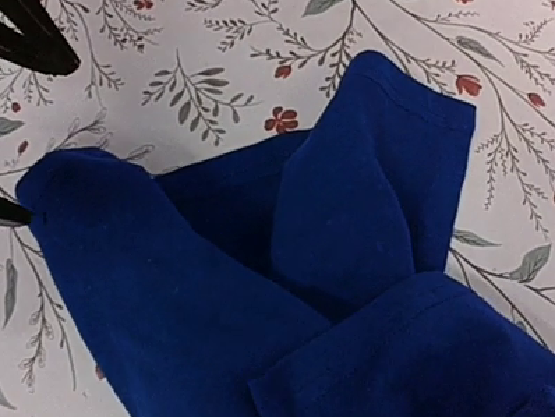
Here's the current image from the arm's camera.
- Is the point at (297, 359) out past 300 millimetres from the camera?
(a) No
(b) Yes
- (a)
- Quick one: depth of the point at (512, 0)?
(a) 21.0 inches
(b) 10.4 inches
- (b)
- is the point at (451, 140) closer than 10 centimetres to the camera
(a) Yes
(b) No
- (b)
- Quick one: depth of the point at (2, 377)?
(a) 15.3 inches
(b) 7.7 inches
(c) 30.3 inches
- (b)
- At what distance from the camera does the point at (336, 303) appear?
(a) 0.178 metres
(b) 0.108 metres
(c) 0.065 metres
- (a)
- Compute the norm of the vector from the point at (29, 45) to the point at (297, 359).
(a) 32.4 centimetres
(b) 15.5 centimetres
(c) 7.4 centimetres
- (b)
